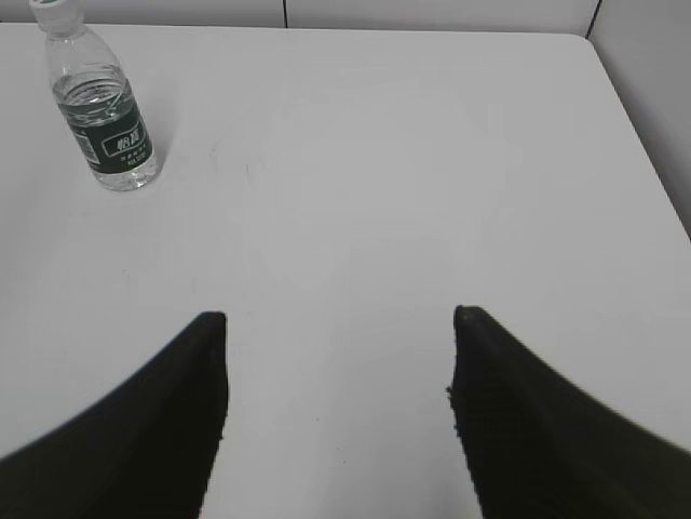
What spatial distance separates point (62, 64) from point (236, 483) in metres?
0.319

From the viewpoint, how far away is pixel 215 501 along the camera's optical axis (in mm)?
320

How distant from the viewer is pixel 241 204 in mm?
482

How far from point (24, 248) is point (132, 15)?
1.286 ft

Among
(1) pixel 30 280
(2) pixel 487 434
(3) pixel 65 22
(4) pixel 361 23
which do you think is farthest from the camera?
(4) pixel 361 23

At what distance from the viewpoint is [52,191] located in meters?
0.488

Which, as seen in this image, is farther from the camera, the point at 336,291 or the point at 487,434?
the point at 336,291

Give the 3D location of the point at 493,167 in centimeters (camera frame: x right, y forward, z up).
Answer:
(14.1, 51.3, 7.0)

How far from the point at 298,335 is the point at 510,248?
0.633 ft

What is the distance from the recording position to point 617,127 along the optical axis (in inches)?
21.78

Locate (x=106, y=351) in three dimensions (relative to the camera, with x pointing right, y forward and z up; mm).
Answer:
(-174, 384, -81)

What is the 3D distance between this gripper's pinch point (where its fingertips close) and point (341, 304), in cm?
29.2

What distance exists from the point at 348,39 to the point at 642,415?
0.518 metres

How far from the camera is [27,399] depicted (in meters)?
0.360

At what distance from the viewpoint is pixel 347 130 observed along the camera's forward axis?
54.9 centimetres

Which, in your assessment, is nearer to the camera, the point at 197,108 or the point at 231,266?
the point at 231,266

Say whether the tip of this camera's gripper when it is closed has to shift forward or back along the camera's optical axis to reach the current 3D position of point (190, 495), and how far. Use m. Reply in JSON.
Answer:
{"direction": "back", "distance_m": 0.028}

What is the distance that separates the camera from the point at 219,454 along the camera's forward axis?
1.106 ft

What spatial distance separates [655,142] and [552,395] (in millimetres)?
559

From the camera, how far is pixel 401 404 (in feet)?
1.177

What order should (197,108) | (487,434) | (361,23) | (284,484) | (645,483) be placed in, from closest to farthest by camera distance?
1. (645,483)
2. (487,434)
3. (284,484)
4. (197,108)
5. (361,23)

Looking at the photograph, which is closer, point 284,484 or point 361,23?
point 284,484

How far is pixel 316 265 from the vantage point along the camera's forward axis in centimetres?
43.7

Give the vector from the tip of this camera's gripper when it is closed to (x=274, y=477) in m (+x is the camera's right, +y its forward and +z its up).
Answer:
(-0.044, 0.208, -0.121)

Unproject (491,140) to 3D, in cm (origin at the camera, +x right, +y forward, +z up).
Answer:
(14.6, 53.9, 10.1)

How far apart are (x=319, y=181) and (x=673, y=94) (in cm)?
35.6

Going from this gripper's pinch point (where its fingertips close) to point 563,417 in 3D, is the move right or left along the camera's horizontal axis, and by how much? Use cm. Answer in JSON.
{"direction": "right", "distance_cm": 3.2}
